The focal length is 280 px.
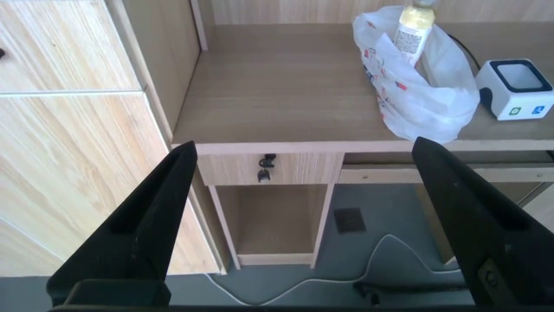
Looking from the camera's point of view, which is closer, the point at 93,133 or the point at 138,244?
the point at 138,244

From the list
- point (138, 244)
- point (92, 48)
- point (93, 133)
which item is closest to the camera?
point (138, 244)

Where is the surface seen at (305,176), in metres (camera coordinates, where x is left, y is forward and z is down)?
(-0.061, 0.602, 0.031)

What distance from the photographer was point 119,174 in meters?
0.565

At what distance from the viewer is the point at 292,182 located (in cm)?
61.8

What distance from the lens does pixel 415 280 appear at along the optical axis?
41.32 inches

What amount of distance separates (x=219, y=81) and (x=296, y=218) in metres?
0.654

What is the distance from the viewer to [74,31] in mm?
350

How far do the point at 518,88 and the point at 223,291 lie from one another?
101.9cm

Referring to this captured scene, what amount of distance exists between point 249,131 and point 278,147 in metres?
0.062

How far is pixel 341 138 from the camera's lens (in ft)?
1.669

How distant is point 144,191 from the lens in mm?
95

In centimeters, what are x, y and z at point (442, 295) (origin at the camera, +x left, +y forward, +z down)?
(-60.5, 101.8, 48.7)

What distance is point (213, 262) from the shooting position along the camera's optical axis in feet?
3.179

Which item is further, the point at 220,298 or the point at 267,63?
the point at 220,298

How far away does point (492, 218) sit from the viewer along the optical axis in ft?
0.266

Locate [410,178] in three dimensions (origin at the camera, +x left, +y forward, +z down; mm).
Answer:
(-291, 610, 35)

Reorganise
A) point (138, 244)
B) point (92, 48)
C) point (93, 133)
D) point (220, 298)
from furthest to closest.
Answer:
point (220, 298), point (93, 133), point (92, 48), point (138, 244)

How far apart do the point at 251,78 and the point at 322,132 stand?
0.215m

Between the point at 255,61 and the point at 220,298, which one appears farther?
the point at 220,298

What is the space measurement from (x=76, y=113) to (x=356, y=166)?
1.679 feet

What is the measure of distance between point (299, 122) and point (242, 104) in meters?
0.124

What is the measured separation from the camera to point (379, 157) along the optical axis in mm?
592
